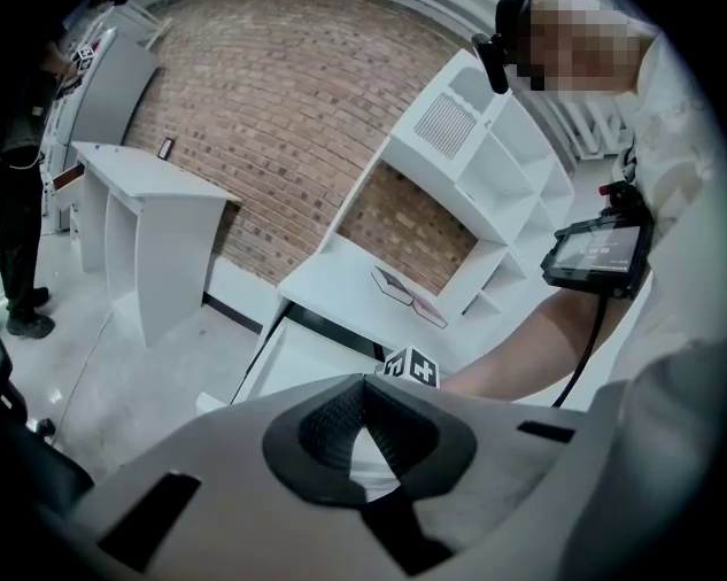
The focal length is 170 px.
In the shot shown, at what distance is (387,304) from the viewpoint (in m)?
0.604

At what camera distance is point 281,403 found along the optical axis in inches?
2.56

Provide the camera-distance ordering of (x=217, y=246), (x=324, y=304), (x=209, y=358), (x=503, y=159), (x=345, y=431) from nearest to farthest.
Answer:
(x=345, y=431) → (x=324, y=304) → (x=503, y=159) → (x=209, y=358) → (x=217, y=246)

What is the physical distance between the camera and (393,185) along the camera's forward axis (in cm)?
81.3

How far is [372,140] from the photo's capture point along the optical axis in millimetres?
724

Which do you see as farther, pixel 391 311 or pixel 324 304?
pixel 391 311

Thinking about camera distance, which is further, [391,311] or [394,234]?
[394,234]

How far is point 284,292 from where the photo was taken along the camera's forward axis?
0.310 meters

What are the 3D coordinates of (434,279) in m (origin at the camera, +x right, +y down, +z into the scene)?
(0.442, -0.068, 1.033)

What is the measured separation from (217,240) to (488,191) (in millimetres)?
1607

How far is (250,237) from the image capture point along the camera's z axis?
0.864 metres

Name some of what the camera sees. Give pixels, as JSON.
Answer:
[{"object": "brick wall", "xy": [262, 122]}]

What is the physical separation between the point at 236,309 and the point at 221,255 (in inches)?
13.95

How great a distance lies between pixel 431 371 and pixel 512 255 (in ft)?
2.700

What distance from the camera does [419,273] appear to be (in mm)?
1012

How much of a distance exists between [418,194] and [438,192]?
0.156 meters

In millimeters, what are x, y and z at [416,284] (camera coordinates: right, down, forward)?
(319, -38, 1023)

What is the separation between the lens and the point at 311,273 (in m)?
0.445
